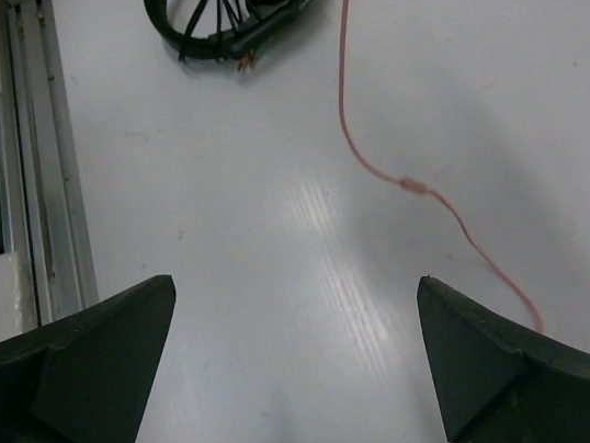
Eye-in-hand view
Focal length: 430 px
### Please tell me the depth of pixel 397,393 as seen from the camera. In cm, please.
Pixel 397,393 sits about 29.3cm away.

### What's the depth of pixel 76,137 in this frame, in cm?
It's 44.6cm away.

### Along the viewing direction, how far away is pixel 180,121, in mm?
427mm, roughly.

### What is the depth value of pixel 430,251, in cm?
32.7cm or so.

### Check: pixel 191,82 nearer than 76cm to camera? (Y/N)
Y.

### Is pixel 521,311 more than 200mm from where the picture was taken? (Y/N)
Y.

